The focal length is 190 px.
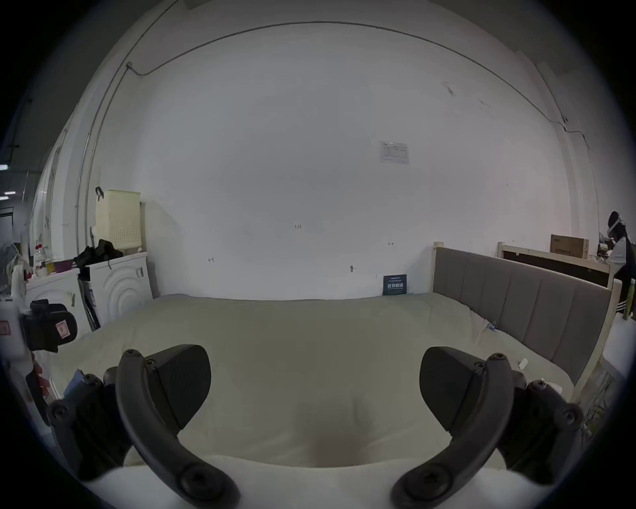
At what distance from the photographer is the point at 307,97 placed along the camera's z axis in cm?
105.6

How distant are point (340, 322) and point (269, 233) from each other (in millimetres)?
705

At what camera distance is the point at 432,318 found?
2.514 ft

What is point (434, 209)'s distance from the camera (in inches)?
46.31

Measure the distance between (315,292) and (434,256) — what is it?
88.0 centimetres

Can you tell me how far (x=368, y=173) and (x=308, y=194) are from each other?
0.42 metres

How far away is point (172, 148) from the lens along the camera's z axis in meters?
1.08

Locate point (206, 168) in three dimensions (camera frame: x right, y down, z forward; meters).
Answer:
(-0.809, -0.626, 1.117)

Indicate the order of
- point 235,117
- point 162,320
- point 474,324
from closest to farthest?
point 474,324, point 162,320, point 235,117

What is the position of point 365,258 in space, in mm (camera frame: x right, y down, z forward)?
(312, 22, 1216)

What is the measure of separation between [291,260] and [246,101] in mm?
1262

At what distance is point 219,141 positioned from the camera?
1.09 metres

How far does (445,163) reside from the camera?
113.0 centimetres

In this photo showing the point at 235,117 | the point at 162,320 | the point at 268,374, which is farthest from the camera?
the point at 235,117

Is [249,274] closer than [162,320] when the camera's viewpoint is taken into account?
No

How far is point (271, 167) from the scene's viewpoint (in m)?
1.13

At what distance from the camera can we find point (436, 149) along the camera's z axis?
3.664 feet

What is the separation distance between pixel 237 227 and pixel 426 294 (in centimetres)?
133.1

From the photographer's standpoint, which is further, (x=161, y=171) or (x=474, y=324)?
(x=161, y=171)

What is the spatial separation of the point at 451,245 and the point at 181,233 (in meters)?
2.06

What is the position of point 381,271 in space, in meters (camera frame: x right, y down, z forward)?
(0.431, 0.110, 1.228)

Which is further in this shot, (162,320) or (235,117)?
(235,117)

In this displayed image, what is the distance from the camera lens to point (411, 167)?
44.80 inches
